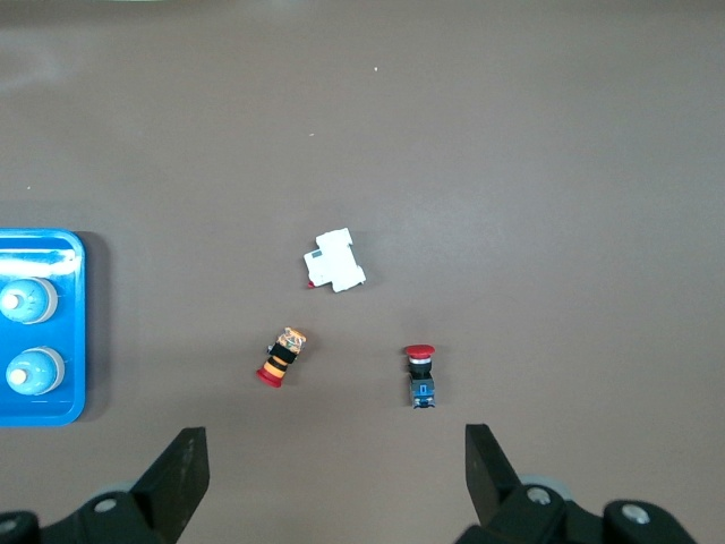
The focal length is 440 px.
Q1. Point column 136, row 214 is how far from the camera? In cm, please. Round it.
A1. 61 cm.

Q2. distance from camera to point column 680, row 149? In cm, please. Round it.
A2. 60 cm.

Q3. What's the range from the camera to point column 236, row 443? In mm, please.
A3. 606 mm.

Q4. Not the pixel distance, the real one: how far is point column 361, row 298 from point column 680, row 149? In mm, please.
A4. 487 mm.

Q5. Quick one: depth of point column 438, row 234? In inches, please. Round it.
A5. 24 in.

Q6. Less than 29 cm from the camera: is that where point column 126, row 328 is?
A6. No.

